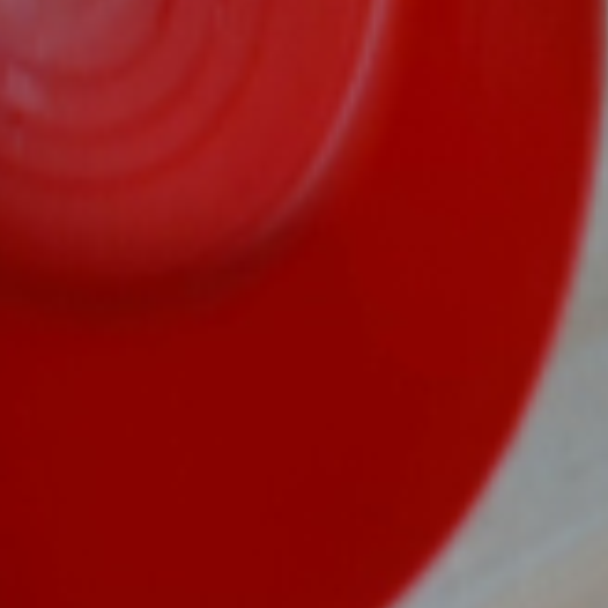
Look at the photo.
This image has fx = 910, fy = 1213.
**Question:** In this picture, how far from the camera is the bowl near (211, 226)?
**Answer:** Roughly 14 cm.

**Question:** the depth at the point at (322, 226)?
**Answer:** Maybe 14 cm.

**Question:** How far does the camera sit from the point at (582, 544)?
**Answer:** Around 19 cm.

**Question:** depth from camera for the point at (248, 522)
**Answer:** About 13 cm from the camera.

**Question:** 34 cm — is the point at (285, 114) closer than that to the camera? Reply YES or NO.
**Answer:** YES.

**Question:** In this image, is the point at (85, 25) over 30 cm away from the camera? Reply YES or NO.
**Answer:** NO.

